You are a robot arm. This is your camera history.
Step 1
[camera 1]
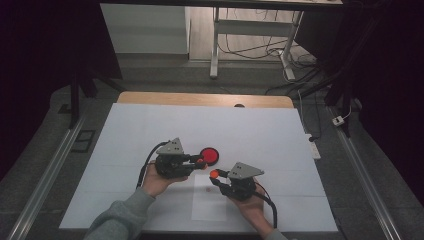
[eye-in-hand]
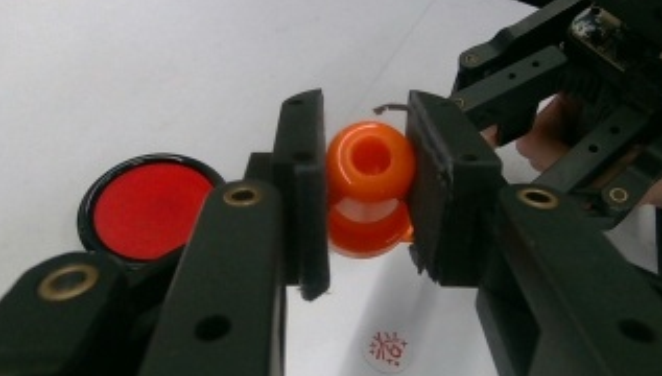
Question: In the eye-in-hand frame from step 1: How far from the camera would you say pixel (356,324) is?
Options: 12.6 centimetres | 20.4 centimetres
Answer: 20.4 centimetres

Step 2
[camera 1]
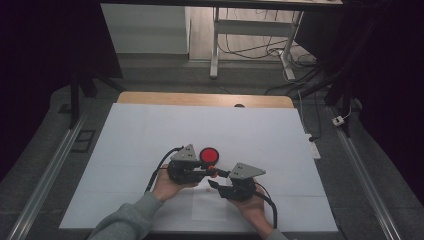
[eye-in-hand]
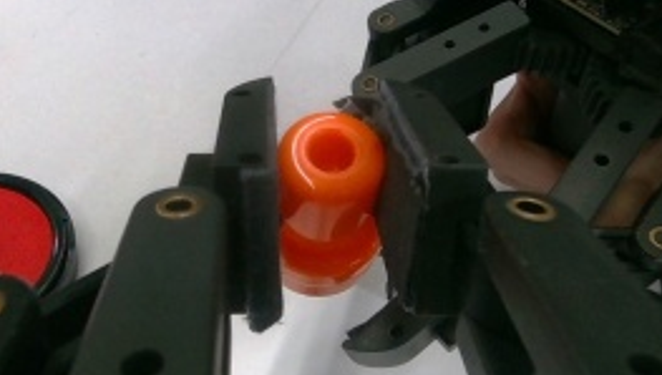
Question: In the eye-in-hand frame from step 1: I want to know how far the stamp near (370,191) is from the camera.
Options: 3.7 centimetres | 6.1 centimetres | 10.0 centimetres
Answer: 10.0 centimetres

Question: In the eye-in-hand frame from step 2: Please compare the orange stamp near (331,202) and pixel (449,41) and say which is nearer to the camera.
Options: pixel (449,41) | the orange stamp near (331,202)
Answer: the orange stamp near (331,202)

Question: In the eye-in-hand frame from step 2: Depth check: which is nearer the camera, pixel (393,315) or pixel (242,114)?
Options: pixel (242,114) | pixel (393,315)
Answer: pixel (242,114)

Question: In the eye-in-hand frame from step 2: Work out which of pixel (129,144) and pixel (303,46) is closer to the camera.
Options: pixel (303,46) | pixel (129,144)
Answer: pixel (129,144)

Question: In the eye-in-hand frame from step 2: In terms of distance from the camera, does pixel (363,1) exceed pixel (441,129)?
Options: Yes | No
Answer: Yes

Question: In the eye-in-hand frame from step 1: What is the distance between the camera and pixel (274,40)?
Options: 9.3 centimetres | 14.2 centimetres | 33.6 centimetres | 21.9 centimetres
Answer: 33.6 centimetres

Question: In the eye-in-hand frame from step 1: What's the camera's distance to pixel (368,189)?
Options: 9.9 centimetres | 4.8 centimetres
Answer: 9.9 centimetres

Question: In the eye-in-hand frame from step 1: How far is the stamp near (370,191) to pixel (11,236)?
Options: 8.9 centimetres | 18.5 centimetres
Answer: 18.5 centimetres

